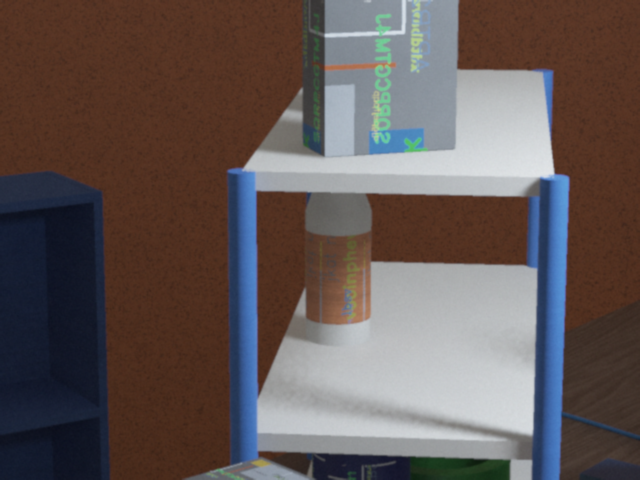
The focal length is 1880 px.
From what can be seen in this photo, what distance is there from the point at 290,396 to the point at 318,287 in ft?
0.395

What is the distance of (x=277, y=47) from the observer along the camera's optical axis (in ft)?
12.184

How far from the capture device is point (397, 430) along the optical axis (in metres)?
1.089

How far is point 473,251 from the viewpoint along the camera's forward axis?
3.716 meters

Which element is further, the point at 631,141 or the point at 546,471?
the point at 631,141

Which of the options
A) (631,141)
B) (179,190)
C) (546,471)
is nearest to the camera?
(546,471)

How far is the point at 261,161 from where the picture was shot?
1078 millimetres

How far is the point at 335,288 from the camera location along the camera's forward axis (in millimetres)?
1247

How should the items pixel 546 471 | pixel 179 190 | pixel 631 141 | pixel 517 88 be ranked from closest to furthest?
1. pixel 546 471
2. pixel 517 88
3. pixel 631 141
4. pixel 179 190

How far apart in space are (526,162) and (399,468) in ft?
0.864

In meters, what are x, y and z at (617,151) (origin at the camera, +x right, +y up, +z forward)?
(0.572, 0.170, 3.606)

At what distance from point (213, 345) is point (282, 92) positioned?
555 millimetres

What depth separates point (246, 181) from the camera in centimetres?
104.4

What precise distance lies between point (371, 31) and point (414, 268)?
1.348 ft

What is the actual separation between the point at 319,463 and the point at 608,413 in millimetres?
466

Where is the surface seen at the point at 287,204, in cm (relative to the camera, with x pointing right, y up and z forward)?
(-6.6, 7.2, 378.2)

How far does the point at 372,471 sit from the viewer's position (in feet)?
4.033

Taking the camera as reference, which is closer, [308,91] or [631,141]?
[308,91]

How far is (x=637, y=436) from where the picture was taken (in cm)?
156.6

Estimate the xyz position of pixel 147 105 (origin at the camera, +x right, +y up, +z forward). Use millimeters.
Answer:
(-350, 273, 3803)

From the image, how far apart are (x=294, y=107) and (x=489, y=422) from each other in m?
0.281

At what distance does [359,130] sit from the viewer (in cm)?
109.2

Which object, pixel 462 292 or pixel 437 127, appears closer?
pixel 437 127
